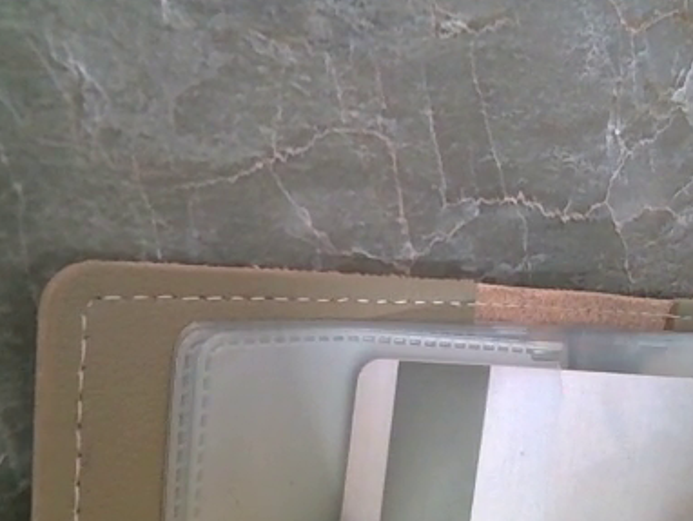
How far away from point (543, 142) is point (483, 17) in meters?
0.021

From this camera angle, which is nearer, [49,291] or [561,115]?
[49,291]

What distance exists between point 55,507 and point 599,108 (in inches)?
3.75

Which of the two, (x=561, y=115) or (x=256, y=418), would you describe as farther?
(x=561, y=115)

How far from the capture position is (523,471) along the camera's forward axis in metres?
0.104

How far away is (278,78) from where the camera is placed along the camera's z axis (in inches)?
3.33

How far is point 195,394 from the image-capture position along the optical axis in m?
0.081

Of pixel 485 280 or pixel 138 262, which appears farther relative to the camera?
pixel 485 280

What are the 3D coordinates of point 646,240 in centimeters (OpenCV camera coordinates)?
(5.2, -0.3, 12.4)

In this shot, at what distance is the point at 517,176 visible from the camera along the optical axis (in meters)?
0.106

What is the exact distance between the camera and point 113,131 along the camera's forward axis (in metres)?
0.075

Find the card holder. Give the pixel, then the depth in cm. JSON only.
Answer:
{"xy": [111, 432], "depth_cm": 7.7}

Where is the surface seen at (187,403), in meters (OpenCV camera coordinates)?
(-0.018, 0.017, 0.081)

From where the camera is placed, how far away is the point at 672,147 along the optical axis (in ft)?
0.409

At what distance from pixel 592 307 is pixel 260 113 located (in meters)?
0.064

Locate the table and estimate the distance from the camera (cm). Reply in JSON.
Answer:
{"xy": [311, 68], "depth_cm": 8.7}

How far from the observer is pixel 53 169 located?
7.3 centimetres

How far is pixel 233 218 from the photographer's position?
0.084m
